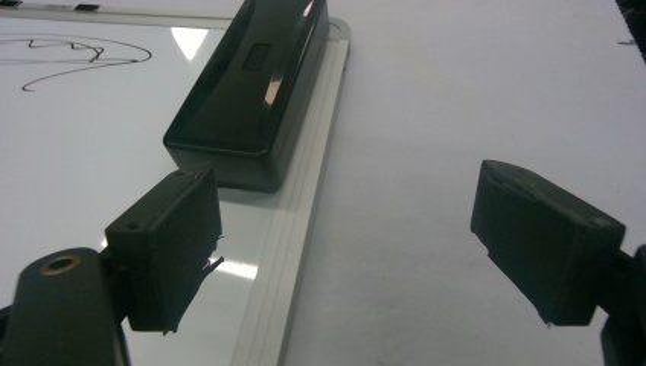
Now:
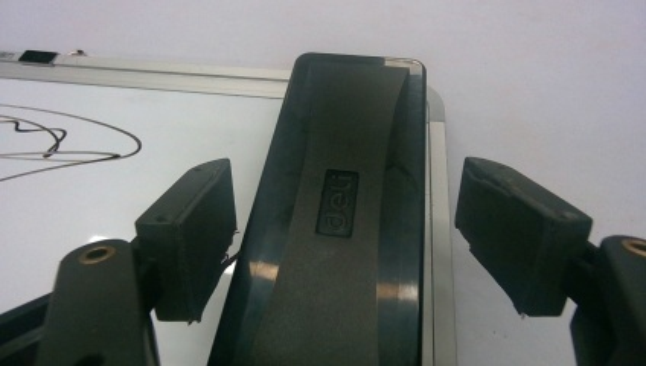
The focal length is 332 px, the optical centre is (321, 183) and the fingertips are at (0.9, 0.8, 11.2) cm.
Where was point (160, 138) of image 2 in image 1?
[164, 51]
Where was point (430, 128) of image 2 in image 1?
[338, 45]
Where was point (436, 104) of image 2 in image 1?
[344, 28]
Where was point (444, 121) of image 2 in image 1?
[349, 39]
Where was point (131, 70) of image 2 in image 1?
[147, 15]
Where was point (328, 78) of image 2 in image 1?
[264, 1]
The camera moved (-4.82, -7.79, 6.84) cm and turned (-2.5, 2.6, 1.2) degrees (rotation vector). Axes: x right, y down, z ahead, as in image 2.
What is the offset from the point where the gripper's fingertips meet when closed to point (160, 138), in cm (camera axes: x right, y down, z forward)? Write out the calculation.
Same point in image 1: (164, 51)
Lens distortion: small
With the camera's turn undone = (164, 51) rotated by (2.5, -2.6, -1.2) degrees = (139, 34)
Shift in y = 34 - 138 = -104 px
Pixels from centre = 34 - 183 = -149 px
Depth = (focal length × move down - pixels from centre × move ahead) / shift = (332 × (-7.79) - (-149) × 6.84) / (-104) = (-2586.28 - (-1019.16)) / (-104) = -1567.12 / (-104) = 15.1 cm
Right of the camera = (x - centre x) × depth / focal length = (160 - 321) × 15.1 / 332 = -7.3 cm
Down from the camera = (y - centre y) × depth / focal length = (138 - 183) × 15.1 / 332 = -2.0 cm
Offset = (right, down, depth) - fingertips = (-7.3, -2.0, 15.1) - (0.9, 0.8, 11.2) = (-8.2, -2.8, 3.9) cm
If I closed now, would that point be between the fingertips? no
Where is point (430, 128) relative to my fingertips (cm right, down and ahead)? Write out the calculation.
Same point in image 1: (338, 45)
Lens distortion: small
With the camera's turn undone = (338, 45) rotated by (2.5, -2.6, -1.2) degrees = (320, 28)
Shift in x = 320 - 430 = -110 px
Pixels from centre = 320 - 321 = -1 px
Depth = (focal length × move right - pixels from centre × move ahead) / shift = (332 × (-4.82) - (-1) × 6.84) / (-110) = (-1600.24 - (-6.84)) / (-110) = -1593.4 / (-110) = 14.5 cm
Right of the camera = (x - centre x) × depth / focal length = (430 - 321) × 14.5 / 332 = 4.8 cm
Down from the camera = (y - centre y) × depth / focal length = (128 - 183) × 14.5 / 332 = -2.4 cm
Offset = (right, down, depth) - fingertips = (4.8, -2.4, 14.5) - (0.9, 0.8, 11.2) = (3.9, -3.2, 3.3) cm
If I closed now, would that point be between the fingertips? no
